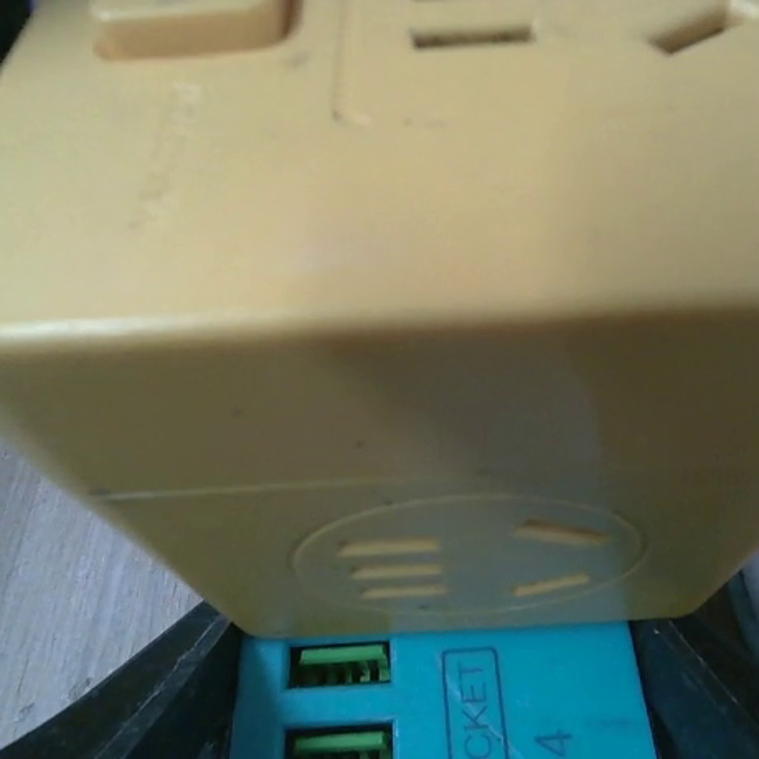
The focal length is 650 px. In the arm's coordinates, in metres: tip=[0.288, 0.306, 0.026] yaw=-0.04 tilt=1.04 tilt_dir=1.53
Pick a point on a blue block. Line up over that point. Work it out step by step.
Blue block: at (495, 710)
Spot straight below the gripper: (441, 620)
Error right in the image ~ 0.006 m
Error up in the image ~ -0.015 m
Image right, in the arm's axes = (cos(yaw), sin(yaw)) = (cos(-0.04), sin(-0.04)) = (0.999, -0.040)
Image up, in the arm's axes = (-sin(yaw), cos(yaw)) = (0.040, 0.999)
Move = error right * image right + error up * image up = 0.006 * (0.999, -0.040) + (-0.015) * (0.040, 0.999) = (0.005, -0.015) m
Target = tip + move = (0.288, 0.306) + (0.005, -0.015) = (0.293, 0.291) m
Length of the move = sqrt(0.005**2 + (-0.015)**2) = 0.016 m
Lined up before moving (within 0.02 m)? 0.016 < 0.02, so yes
